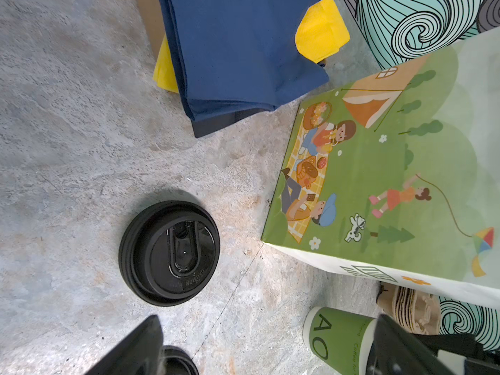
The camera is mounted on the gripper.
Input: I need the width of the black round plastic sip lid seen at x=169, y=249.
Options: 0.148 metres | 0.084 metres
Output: 0.084 metres
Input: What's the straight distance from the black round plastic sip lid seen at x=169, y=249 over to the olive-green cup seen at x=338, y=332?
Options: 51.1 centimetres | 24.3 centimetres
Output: 24.3 centimetres
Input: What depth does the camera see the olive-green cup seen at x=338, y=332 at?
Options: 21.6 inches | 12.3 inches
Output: 12.3 inches
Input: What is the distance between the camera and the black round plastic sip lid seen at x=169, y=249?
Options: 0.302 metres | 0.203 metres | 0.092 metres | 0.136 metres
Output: 0.203 metres
